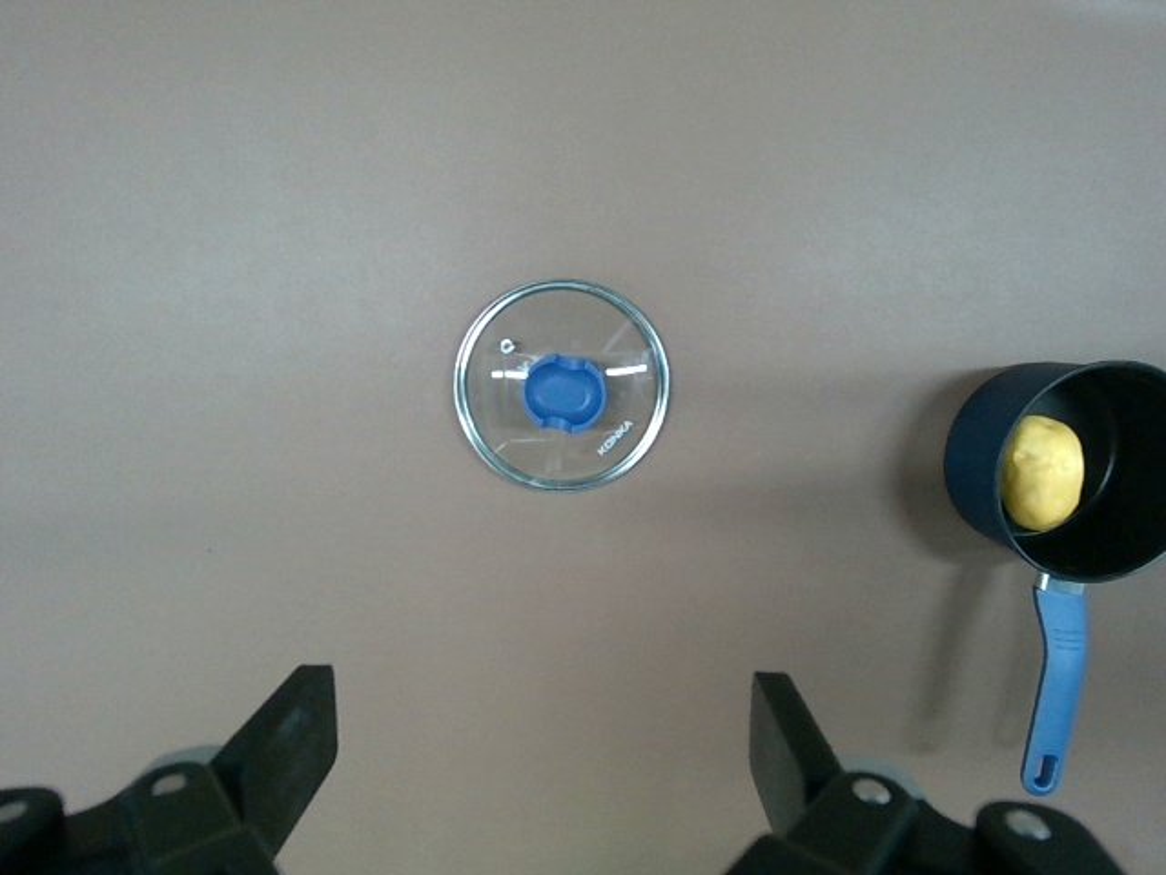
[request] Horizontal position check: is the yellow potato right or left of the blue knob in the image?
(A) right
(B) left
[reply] A
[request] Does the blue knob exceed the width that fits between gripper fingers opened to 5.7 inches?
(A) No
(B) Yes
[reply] A
